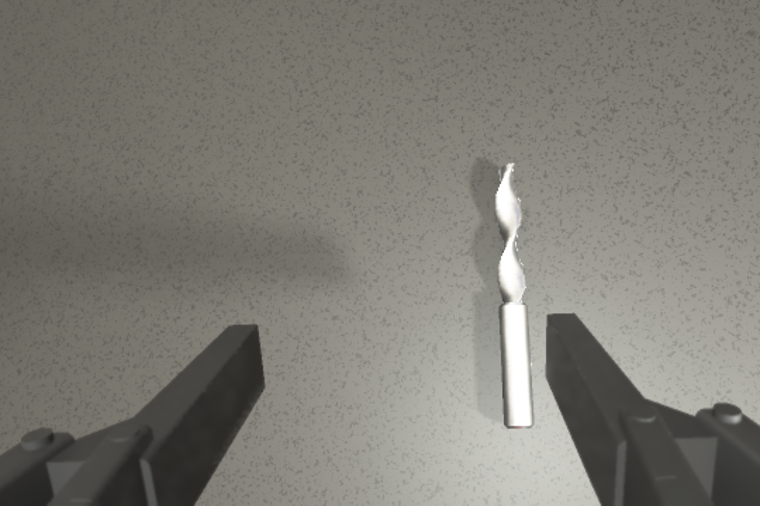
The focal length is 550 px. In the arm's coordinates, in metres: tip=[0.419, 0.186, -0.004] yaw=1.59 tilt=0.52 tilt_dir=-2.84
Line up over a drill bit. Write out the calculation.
Drill bit: pixel (513, 309)
Going straight down, the gripper lands at: (444, 361)
Error right in the picture ≈ 0.029 m
Error up in the picture ≈ 0.018 m
Picture right, in the arm's axes = (cos(yaw), sin(yaw)) = (cos(1.59), sin(1.59)) = (-0.019, 1.000)
Picture up, in the arm's axes = (-sin(yaw), cos(yaw)) = (-1.000, -0.019)
Move = error right * picture right + error up * picture up = 0.029 * (-0.019, 1.000) + 0.018 * (-1.000, -0.019) = (-0.019, 0.029) m
Target = tip + move = (0.419, 0.186) + (-0.019, 0.029) = (0.400, 0.215) m
Distance to move = sqrt((-0.019)^2 + 0.029^2) = 0.035 m
Lined up to begin with (within 0.02 m)? 0.035 >= 0.02, so no
